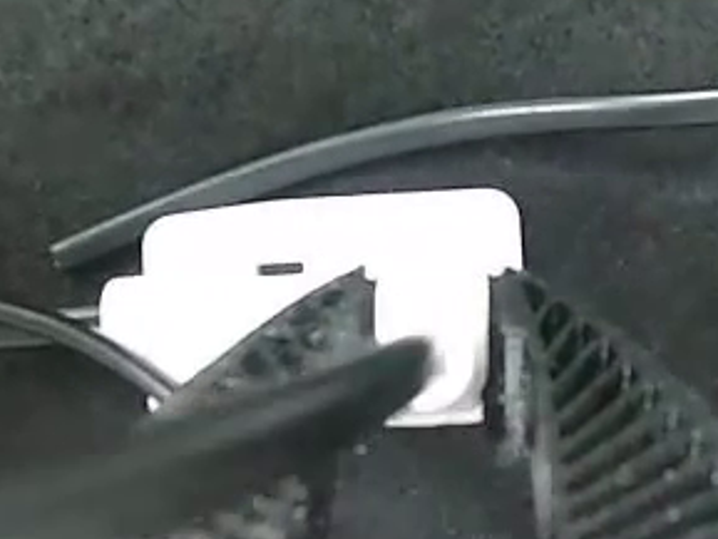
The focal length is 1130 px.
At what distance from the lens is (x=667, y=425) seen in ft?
0.334

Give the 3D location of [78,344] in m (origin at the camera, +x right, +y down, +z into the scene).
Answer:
(-0.038, 0.010, 0.162)

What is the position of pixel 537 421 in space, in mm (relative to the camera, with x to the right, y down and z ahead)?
(17, 14, 106)

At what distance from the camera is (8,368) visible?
0.171m

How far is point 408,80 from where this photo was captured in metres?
0.158

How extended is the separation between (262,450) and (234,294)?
0.043 meters

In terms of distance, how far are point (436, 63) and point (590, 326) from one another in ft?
0.179

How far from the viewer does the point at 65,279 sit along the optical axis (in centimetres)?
16.8

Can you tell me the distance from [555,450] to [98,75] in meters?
0.093

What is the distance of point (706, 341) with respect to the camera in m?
0.156

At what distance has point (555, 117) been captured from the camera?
0.153 meters

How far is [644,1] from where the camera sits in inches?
5.96

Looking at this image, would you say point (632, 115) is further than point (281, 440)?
Yes

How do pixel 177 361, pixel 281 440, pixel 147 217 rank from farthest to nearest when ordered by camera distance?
pixel 147 217
pixel 177 361
pixel 281 440

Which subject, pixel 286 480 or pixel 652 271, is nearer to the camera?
pixel 286 480

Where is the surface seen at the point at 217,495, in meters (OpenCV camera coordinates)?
(-0.011, 0.018, 0.094)

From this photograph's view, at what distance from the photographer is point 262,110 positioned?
0.161 meters

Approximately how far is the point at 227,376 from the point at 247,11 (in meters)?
0.067

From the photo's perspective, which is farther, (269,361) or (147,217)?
(147,217)

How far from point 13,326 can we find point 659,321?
0.092 meters

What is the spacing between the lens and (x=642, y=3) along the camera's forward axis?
151mm

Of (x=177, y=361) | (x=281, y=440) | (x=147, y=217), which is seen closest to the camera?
(x=281, y=440)
